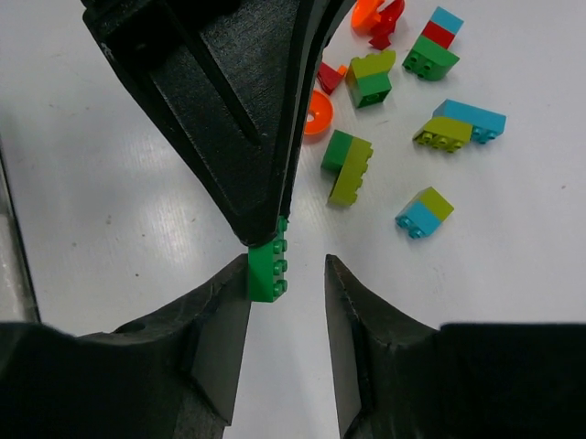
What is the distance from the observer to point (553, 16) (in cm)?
40.8

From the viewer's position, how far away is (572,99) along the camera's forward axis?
397mm

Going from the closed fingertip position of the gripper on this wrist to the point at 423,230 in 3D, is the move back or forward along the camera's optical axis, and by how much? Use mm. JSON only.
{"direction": "forward", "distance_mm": 190}

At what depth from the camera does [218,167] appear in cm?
12.4

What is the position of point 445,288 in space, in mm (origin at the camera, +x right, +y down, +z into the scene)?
(148, 72, 365)

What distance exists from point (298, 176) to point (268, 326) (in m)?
0.153

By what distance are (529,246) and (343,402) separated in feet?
1.220

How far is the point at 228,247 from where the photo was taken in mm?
358

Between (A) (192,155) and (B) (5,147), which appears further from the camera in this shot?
(B) (5,147)

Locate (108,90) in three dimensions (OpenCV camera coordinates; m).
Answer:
(-0.199, -0.133, 0.370)

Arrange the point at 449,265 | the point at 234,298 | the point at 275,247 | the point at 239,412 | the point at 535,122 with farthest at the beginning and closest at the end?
the point at 535,122, the point at 449,265, the point at 239,412, the point at 275,247, the point at 234,298

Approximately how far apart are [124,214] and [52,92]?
0.150 meters

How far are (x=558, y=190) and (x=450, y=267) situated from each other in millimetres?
149

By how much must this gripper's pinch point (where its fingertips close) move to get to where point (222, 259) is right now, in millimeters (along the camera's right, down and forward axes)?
(-71, 23, 207)

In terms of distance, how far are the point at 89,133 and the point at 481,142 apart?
0.406 meters

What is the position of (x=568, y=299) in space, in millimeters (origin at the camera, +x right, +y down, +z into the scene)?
(279, 85, 370)

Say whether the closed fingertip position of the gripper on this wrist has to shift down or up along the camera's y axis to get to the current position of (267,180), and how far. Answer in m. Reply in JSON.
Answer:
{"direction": "up", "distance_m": 0.031}

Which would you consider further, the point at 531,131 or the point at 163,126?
the point at 531,131

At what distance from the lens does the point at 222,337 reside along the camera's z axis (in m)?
0.097

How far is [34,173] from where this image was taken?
0.357 m

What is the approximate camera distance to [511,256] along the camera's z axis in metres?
0.372

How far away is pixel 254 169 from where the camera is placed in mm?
123

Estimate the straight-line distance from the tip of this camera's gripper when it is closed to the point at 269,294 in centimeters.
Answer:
2.0

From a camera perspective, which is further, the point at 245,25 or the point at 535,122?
the point at 535,122

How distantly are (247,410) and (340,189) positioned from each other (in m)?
0.228

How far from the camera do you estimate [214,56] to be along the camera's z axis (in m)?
0.115

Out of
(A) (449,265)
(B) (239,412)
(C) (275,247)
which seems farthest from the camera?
(A) (449,265)
